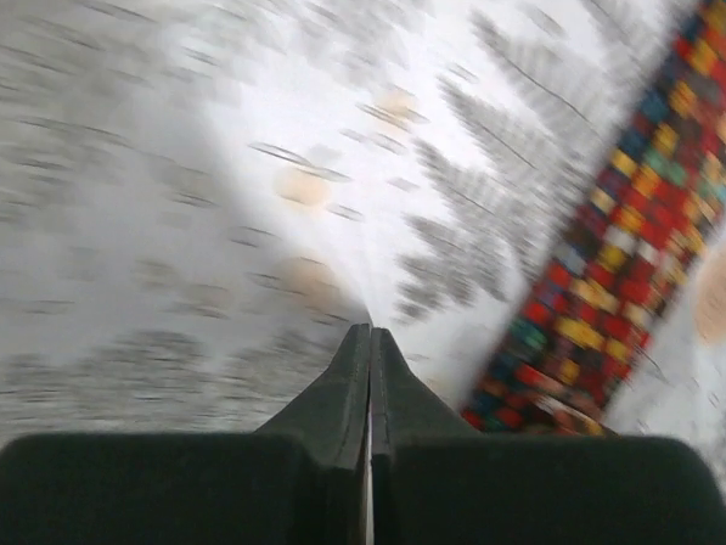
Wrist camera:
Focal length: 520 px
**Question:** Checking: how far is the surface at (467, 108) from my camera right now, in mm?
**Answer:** about 147 mm

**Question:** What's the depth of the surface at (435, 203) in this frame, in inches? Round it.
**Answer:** about 6 in

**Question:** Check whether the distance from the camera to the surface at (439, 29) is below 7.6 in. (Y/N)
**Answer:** Y

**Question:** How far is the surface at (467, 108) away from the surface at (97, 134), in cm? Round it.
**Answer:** about 9 cm

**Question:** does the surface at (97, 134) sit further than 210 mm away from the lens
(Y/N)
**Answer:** N

